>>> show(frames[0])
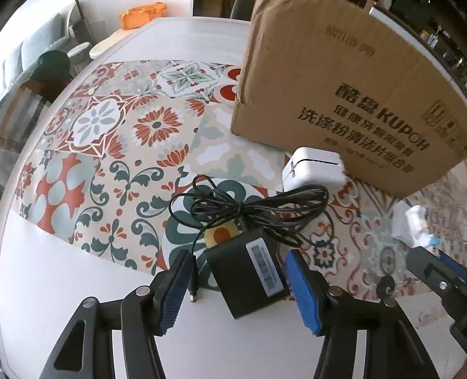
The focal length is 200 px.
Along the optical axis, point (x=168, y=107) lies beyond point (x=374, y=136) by 7.5 cm.
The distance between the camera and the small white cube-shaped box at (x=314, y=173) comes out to 13.3 cm.
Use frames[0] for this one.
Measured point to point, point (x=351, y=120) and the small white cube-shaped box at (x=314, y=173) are 5.4 cm apart.
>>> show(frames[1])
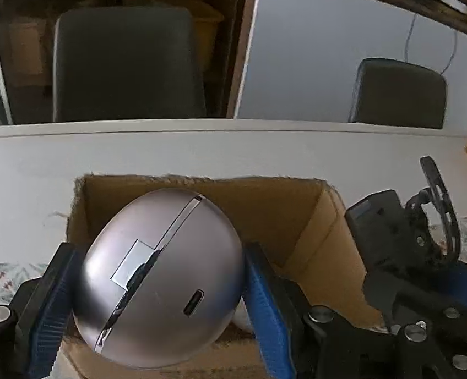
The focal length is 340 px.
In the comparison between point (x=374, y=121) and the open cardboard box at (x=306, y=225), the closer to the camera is the open cardboard box at (x=306, y=225).
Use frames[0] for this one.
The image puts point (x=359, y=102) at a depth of 10.9 cm.
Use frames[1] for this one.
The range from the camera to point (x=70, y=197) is 43.0 cm.
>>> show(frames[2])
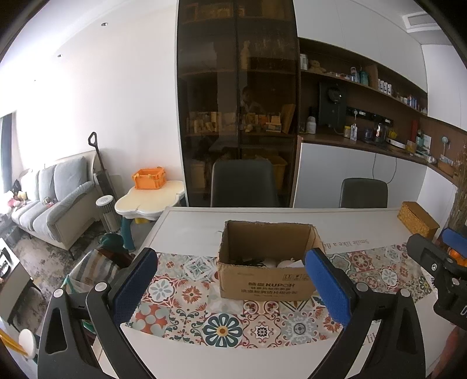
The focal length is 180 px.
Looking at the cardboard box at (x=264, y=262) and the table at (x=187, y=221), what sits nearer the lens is the cardboard box.
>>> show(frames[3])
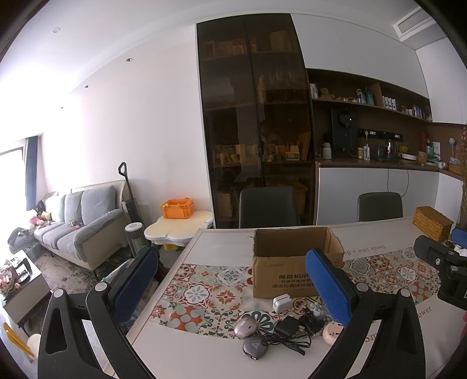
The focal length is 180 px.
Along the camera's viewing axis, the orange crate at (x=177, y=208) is 168.7 cm out.
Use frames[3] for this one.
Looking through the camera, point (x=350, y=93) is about 120.8 cm away.
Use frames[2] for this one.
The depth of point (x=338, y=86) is 111.6 cm.
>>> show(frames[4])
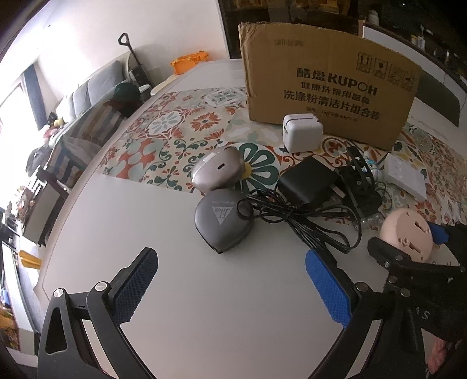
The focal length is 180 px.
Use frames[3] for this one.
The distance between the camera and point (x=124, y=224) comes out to 190.9 cm.
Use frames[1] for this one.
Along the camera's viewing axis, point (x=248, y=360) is 21.9 cm out.
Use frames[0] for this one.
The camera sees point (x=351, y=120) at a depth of 12.6 cm.
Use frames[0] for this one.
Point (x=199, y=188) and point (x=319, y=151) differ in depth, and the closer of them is point (x=319, y=151).
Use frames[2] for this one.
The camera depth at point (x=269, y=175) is 106.1 cm.
